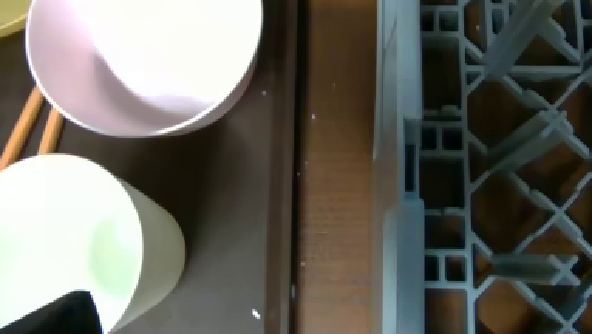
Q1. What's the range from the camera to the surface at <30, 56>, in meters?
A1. 0.249

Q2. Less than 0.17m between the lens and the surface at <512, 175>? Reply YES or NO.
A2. NO

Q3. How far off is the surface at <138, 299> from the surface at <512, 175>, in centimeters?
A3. 18.4

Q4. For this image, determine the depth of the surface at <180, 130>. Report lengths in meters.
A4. 0.245

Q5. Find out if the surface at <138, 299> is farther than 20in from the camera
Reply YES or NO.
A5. NO

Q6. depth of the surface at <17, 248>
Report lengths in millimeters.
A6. 220

